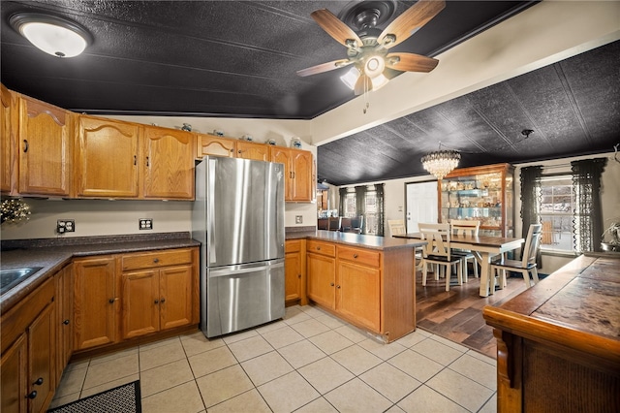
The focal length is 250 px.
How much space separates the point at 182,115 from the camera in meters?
3.00

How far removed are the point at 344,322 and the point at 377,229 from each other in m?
5.33

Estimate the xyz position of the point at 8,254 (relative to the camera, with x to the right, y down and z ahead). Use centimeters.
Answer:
(-234, 37, 197)

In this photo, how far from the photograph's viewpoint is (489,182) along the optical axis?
16.0ft

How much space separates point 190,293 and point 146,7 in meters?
2.27

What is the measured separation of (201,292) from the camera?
251 cm

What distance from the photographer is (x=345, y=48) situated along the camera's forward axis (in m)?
2.18

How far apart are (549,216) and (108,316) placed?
21.5 ft

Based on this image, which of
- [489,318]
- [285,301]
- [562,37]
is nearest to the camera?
[489,318]

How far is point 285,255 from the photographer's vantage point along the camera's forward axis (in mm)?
3012

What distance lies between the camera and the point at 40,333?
1385mm

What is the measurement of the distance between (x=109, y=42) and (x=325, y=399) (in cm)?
285

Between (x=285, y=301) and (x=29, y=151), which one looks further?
(x=285, y=301)

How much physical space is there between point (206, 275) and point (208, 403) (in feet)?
3.44

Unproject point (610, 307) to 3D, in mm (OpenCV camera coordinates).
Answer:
(988, 333, 836)

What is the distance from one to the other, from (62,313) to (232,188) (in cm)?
151

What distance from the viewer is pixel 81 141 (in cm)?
223

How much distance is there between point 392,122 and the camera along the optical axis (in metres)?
4.25

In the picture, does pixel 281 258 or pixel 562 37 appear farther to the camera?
pixel 281 258

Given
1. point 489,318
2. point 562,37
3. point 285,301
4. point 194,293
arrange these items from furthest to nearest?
point 285,301 > point 194,293 > point 562,37 > point 489,318

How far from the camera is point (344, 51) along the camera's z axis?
2207 mm

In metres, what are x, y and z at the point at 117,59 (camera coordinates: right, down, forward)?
(-1.50, -1.14, 1.99)
